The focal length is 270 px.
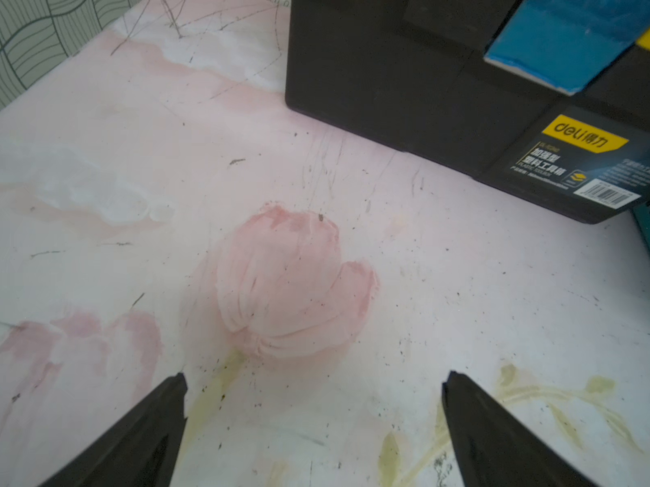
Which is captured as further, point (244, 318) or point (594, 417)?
point (594, 417)

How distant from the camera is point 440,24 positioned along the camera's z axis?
0.166 metres

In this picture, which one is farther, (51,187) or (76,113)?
(76,113)

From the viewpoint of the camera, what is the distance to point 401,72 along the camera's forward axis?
8.04 inches

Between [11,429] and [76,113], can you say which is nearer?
[11,429]

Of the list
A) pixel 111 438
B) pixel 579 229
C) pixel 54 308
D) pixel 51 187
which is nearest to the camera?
pixel 111 438

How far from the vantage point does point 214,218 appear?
19.8 cm

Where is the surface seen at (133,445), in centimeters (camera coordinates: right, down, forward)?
(-4.7, 4.7, 6.7)

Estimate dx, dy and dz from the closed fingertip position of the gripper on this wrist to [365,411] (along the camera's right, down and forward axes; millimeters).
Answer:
(27, 44, 67)

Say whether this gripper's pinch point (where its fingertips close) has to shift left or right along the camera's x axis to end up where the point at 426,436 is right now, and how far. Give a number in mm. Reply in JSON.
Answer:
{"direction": "right", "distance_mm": 62}

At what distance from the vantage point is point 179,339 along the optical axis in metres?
0.159

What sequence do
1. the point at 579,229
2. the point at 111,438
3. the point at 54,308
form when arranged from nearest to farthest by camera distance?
the point at 111,438, the point at 54,308, the point at 579,229

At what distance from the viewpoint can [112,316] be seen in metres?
0.157

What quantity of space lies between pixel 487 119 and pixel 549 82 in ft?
0.153

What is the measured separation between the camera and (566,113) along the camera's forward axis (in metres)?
0.200

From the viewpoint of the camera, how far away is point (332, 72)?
0.219 metres

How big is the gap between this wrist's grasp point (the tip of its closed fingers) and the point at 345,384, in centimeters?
8.0

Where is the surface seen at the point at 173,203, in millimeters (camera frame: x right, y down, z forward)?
(-111, -27, 196)

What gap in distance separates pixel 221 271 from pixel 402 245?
13.9cm

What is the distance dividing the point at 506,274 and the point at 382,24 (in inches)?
7.95

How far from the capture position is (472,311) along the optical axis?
209mm

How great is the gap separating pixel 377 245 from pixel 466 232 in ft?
0.284

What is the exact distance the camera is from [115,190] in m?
0.191

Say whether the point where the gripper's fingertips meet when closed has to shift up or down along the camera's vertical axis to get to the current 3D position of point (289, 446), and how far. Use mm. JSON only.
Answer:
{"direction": "down", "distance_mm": 53}

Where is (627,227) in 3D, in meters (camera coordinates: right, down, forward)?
(0.313, -0.015, 0.293)

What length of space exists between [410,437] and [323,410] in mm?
53

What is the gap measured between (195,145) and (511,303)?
11.07 inches
